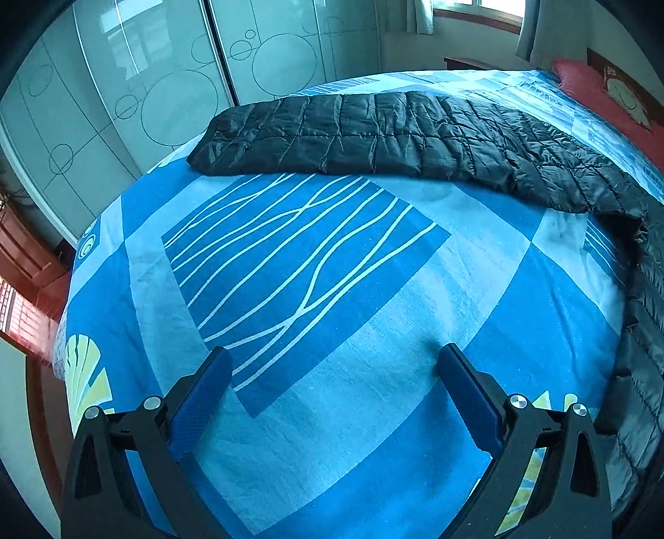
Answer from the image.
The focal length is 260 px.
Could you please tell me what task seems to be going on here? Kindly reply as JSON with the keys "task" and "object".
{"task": "handling or folding a garment laid on a bed", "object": "black quilted garment"}
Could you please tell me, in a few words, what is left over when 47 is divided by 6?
A remainder of 5
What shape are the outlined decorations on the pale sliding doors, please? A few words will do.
Circles of various sizes
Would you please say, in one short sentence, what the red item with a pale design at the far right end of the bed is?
It appears to be a red pillow.
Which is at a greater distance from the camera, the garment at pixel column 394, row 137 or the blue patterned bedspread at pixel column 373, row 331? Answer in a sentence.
Between the garment at pixel column 394, row 137 and the blue patterned bedspread at pixel column 373, row 331, the one lying at greater depth is the garment.
